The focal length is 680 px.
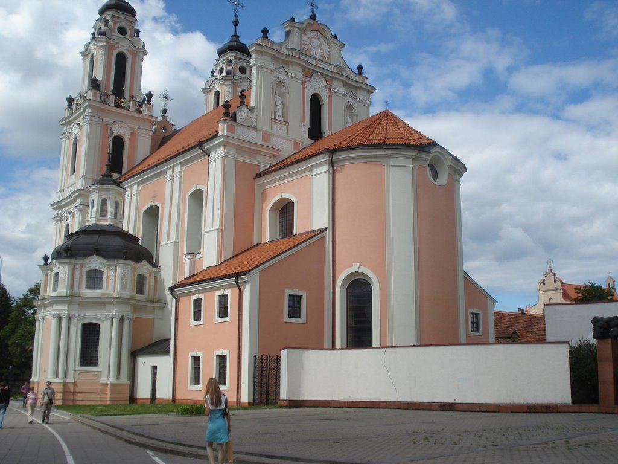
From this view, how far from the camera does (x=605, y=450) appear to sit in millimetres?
10102

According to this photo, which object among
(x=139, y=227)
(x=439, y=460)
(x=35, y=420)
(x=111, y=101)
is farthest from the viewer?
(x=111, y=101)

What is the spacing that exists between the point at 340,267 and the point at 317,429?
1268 centimetres

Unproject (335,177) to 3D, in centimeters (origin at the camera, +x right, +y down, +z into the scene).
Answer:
(111, -224, 2811)

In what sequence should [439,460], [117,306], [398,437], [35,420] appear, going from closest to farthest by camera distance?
[439,460] → [398,437] → [35,420] → [117,306]

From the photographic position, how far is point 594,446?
1050 centimetres

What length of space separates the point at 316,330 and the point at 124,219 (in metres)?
18.7

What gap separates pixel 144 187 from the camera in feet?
130

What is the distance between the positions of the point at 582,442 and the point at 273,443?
5327 mm

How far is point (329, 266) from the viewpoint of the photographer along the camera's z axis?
89.7 feet

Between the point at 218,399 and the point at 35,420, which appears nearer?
the point at 218,399

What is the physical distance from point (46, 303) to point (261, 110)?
14408 millimetres

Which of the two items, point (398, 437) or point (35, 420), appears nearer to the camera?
point (398, 437)

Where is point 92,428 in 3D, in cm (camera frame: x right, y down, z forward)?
(-611, 553, 1914)

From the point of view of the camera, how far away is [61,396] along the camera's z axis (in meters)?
31.8

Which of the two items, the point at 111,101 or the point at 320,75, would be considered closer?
the point at 320,75

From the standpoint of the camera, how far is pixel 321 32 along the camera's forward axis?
36.3 meters

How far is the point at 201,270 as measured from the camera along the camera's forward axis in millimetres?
31438

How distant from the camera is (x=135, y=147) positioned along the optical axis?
46.3m

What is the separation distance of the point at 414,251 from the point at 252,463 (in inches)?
660

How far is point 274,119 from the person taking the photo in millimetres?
33625

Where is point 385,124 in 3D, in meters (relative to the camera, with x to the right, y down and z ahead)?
(3.36, -4.71, 29.59)

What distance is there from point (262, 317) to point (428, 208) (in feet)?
26.4
